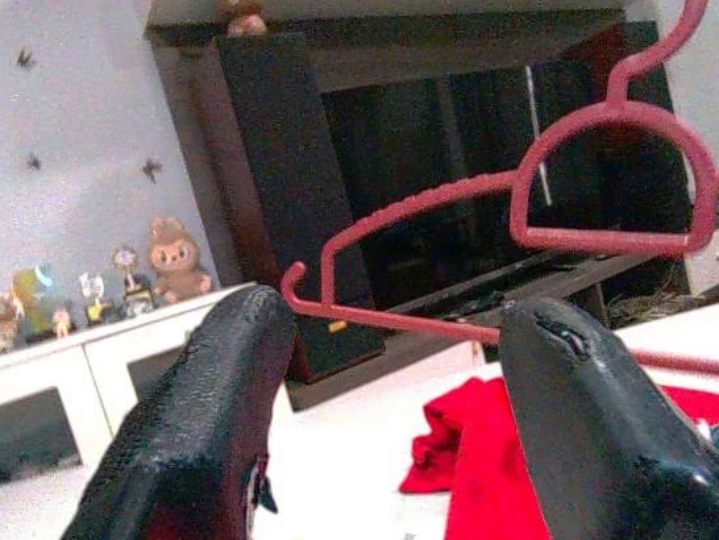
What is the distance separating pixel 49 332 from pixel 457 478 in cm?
114.6

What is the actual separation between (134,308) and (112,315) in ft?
0.150

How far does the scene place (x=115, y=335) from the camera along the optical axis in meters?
1.052

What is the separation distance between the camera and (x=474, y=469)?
40.1 cm

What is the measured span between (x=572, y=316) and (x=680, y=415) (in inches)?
0.80

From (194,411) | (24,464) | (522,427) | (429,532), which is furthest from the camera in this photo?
(24,464)

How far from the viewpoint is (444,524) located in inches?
15.64

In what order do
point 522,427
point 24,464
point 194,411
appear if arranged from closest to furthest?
1. point 194,411
2. point 522,427
3. point 24,464

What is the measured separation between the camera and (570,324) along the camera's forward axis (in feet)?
0.260

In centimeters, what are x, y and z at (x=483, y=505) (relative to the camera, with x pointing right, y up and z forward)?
(8.7, -16.5, 37.1)

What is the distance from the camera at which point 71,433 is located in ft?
3.322

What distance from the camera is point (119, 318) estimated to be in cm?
108.1

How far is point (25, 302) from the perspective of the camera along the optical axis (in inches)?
48.98

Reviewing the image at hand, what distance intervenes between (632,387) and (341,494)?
0.472 meters

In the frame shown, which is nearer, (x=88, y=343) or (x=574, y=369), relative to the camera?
(x=574, y=369)

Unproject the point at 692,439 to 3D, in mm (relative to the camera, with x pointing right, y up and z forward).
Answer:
(39, -20, 62)

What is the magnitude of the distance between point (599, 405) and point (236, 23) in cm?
144.4

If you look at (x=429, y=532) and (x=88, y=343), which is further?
(x=88, y=343)

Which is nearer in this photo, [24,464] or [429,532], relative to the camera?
[429,532]

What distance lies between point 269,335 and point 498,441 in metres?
0.379

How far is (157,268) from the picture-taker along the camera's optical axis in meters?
1.381

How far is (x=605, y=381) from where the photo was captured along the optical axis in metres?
0.069

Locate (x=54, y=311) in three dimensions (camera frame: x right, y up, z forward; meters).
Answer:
(-0.728, -0.100, 1.254)
